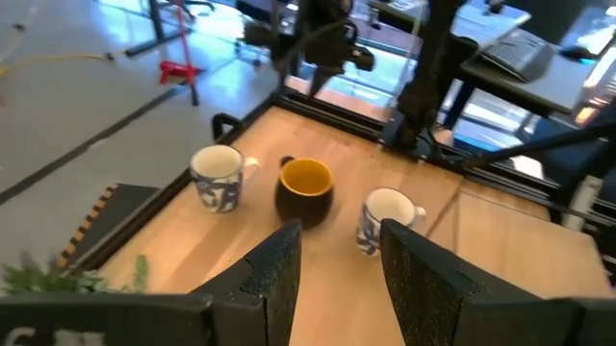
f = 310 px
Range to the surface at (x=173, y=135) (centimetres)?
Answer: 202.9 cm
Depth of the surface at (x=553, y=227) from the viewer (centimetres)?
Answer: 47.0 cm
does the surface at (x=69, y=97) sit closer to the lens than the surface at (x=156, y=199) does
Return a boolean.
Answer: false
